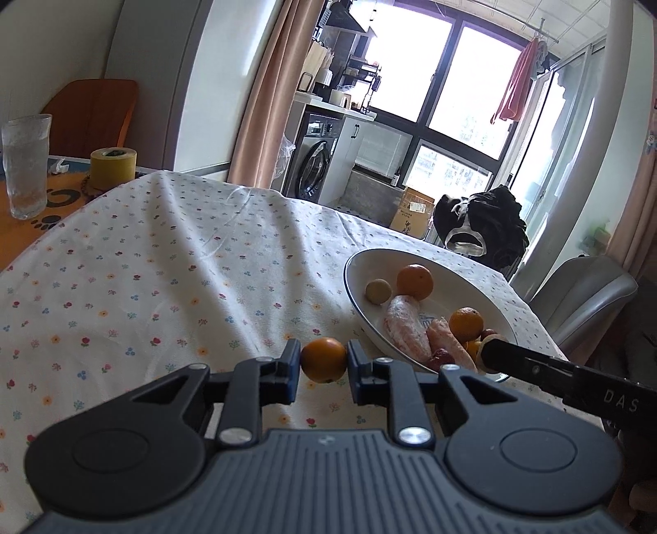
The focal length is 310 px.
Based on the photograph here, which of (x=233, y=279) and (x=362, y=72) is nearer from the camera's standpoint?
(x=233, y=279)

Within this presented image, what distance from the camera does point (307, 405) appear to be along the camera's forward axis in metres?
0.197

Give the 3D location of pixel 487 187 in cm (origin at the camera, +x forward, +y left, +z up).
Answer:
(243.7, -148.6, 78.8)

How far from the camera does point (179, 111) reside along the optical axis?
0.758 meters

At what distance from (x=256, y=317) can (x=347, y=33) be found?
9.887 feet

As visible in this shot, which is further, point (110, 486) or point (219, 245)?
point (219, 245)

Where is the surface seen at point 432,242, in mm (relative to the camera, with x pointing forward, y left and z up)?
(1298, -479, 142)

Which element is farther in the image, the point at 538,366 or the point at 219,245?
the point at 219,245

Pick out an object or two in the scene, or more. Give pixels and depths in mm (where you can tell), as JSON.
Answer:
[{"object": "white plate", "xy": [361, 263], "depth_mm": 325}, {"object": "ribbed glass", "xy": [27, 164]}, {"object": "flowery tablecloth", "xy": [164, 266], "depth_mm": 264}]

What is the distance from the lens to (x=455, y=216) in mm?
1177

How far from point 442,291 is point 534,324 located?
220mm

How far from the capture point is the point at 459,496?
0.039 metres

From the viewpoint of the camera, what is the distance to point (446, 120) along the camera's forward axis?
2.331 meters

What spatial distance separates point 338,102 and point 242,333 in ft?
6.494

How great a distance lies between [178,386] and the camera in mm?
82

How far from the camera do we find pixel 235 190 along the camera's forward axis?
0.479 metres

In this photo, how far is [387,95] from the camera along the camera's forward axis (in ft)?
8.097

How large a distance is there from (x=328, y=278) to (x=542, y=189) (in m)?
1.541
